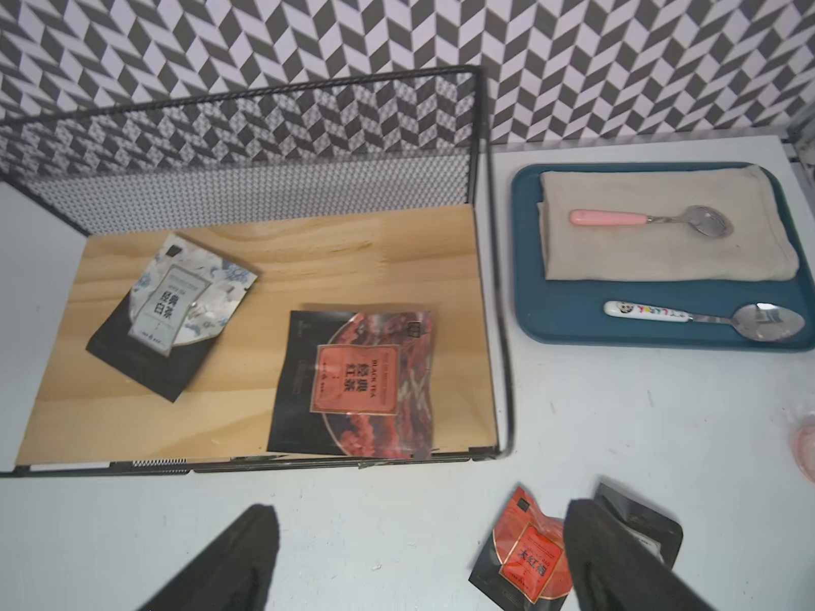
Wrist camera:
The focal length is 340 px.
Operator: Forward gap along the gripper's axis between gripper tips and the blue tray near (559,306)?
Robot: 11.4 inches
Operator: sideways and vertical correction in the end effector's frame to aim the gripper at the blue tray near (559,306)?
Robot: 7.3 inches right, 2.9 inches down
